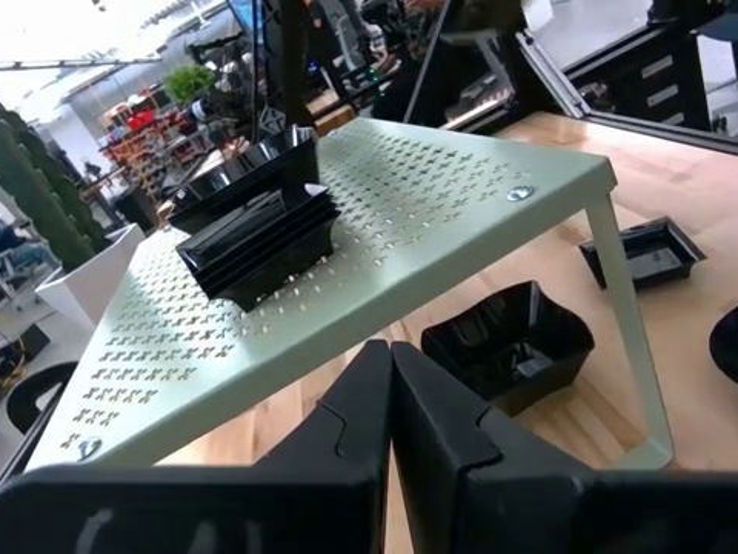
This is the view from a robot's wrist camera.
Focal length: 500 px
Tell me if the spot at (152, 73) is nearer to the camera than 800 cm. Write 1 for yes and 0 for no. 1
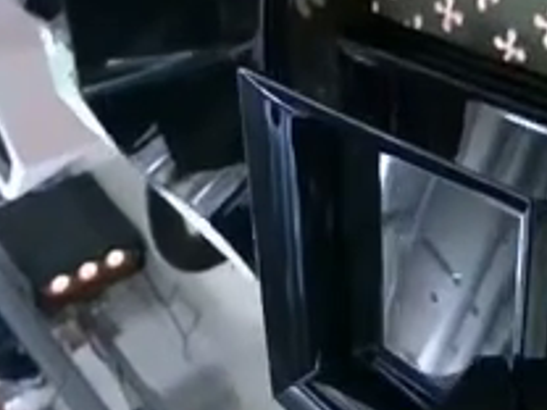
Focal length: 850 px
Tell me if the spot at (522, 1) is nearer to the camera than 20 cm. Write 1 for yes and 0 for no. 1
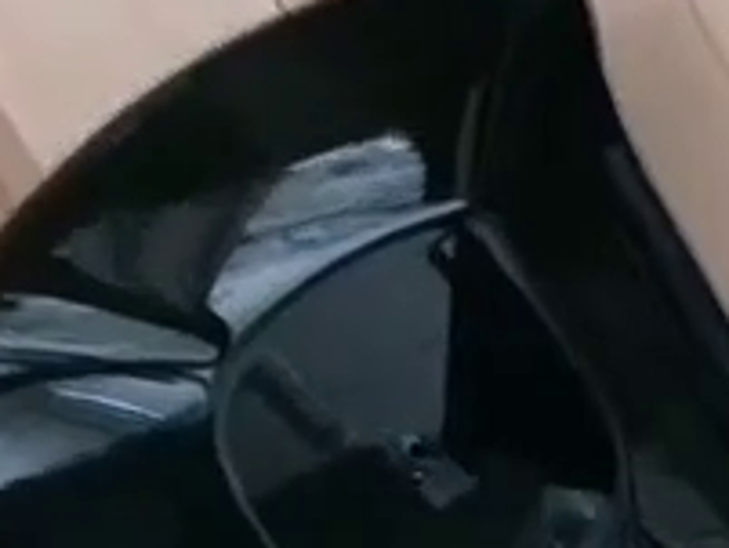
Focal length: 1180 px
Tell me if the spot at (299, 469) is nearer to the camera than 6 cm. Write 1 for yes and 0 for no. 0
